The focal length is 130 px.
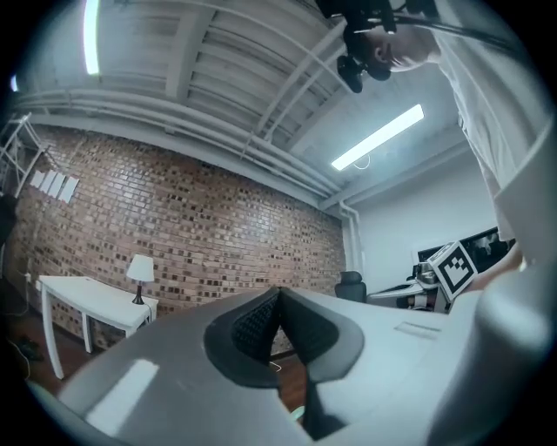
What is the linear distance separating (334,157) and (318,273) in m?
1.973

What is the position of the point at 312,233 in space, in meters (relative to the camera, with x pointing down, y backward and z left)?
(0.168, -2.248, -0.581)

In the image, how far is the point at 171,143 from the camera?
4.056 ft

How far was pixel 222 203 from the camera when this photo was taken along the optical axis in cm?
148.8

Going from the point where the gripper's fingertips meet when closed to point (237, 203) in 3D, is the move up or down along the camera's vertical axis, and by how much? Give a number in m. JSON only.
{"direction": "up", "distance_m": 0.308}

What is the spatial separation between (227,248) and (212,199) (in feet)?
1.997

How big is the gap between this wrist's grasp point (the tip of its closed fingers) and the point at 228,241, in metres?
1.429

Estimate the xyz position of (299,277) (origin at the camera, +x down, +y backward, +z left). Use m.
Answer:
(0.790, -1.819, -0.293)

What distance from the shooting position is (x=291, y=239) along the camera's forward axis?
6.353 feet

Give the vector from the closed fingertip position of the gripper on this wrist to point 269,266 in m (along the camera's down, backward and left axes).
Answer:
(0.486, -1.494, 0.139)

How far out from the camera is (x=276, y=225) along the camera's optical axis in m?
1.847

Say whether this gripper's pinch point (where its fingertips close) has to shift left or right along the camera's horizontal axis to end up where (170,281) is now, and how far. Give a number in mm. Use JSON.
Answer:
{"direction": "left", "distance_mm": 1037}

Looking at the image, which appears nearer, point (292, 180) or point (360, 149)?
point (360, 149)

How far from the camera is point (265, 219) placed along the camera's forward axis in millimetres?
1768

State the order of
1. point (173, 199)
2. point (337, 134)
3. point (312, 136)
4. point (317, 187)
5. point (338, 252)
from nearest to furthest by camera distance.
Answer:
point (173, 199)
point (312, 136)
point (337, 134)
point (317, 187)
point (338, 252)

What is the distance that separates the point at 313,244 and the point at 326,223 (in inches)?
26.00

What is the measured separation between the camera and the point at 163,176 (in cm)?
114.3

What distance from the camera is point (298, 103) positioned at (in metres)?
1.291

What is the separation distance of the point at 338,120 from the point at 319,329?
5.964 ft

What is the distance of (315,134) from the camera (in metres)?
1.417

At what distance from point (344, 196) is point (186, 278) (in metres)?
2.555

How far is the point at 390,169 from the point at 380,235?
3.917ft

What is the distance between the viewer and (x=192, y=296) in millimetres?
1033

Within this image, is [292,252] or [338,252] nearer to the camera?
[292,252]

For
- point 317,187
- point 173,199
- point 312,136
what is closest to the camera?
point 173,199

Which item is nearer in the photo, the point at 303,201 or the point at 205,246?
the point at 205,246

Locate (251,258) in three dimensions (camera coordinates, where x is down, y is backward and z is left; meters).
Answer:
(0.415, -1.508, 0.330)
